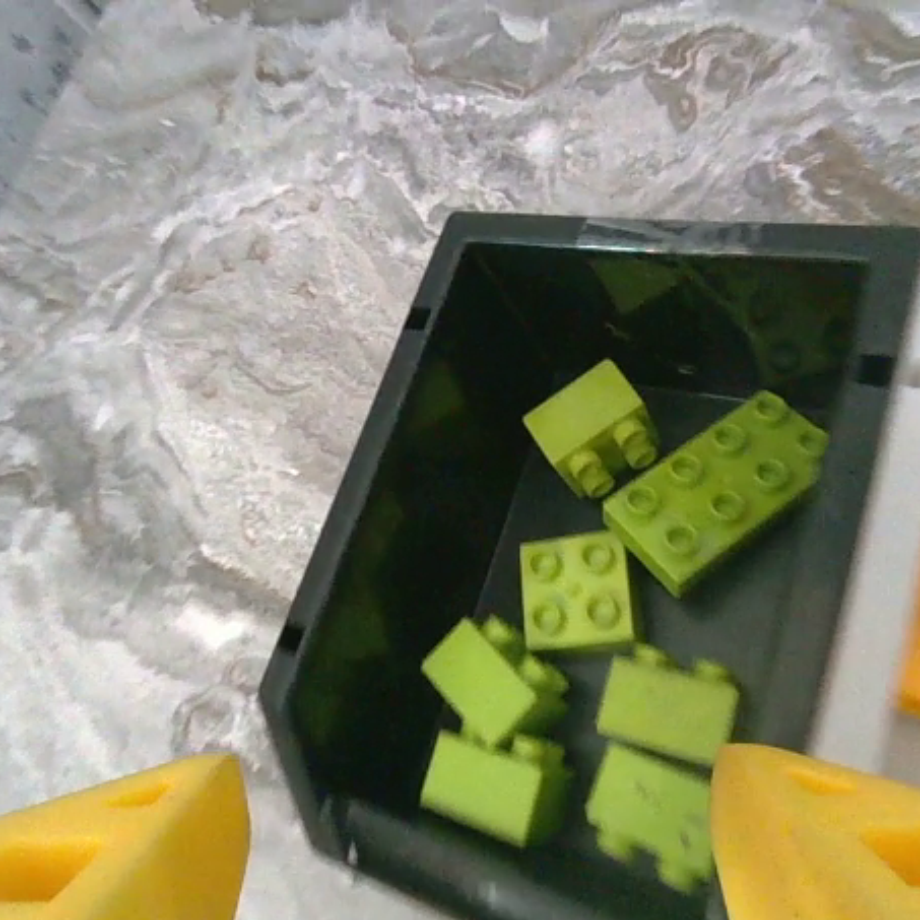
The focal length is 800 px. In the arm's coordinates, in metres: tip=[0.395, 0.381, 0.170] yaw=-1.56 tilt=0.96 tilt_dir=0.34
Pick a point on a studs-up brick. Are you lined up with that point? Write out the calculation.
Studs-up brick: pixel (577, 598)
Where the gripper would land if lowered straight down: (680, 822)
Gap right in the image ≈ -0.023 m
Gap up in the image ≈ 0.061 m
Image right, in the arm's axes = (cos(yaw), sin(yaw)) = (cos(-1.56), sin(-1.56)) = (0.011, -1.000)
Image up, in the arm's axes = (-sin(yaw), cos(yaw)) = (1.000, 0.011)
Move = gap right × image right + gap up × image up = -0.023 × (0.011, -1.000) + 0.061 × (1.000, 0.011) = (0.061, 0.024) m
Target = tip + move = (0.395, 0.381) + (0.061, 0.024) = (0.456, 0.405) m
Distance to move = √(0.061² + 0.024²) = 0.066 m
Lined up (within 0.02 m)? 0.066 ≥ 0.02, so no
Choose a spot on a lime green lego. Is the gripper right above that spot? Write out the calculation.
Lime green lego: pixel (685, 512)
Where the gripper would land if lowered straight down: (680, 822)
Gap right in the image ≈ 0.011 m
Gap up in the image ≈ 0.079 m
Image right, in the arm's axes = (cos(yaw), sin(yaw)) = (cos(-1.56), sin(-1.56)) = (0.011, -1.000)
Image up, in the arm's axes = (-sin(yaw), cos(yaw)) = (1.000, 0.011)
Move = gap right × image right + gap up × image up = 0.011 × (0.011, -1.000) + 0.079 × (1.000, 0.011) = (0.079, -0.010) m
Target = tip + move = (0.395, 0.381) + (0.079, -0.010) = (0.474, 0.371) m
Distance to move = √(0.079² + (-0.010)²) = 0.080 m
Lined up (within 0.02 m)? 0.080 ≥ 0.02, so no
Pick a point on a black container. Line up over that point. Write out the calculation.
Black container: pixel (713, 313)
Where the gripper would land if lowered straight down: (680, 822)
Gap right in the image ≈ 0.029 m
Gap up in the image ≈ 0.121 m
Image right, in the arm's axes = (cos(yaw), sin(yaw)) = (cos(-1.56), sin(-1.56)) = (0.011, -1.000)
Image up, in the arm's axes = (-sin(yaw), cos(yaw)) = (1.000, 0.011)
Move = gap right × image right + gap up × image up = 0.029 × (0.011, -1.000) + 0.121 × (1.000, 0.011) = (0.121, -0.028) m
Target = tip + move = (0.395, 0.381) + (0.121, -0.028) = (0.516, 0.353) m
Distance to move = √(0.121² + (-0.028)²) = 0.124 m
Lined up already (within 0.02 m)? 0.124 ≥ 0.02, so no
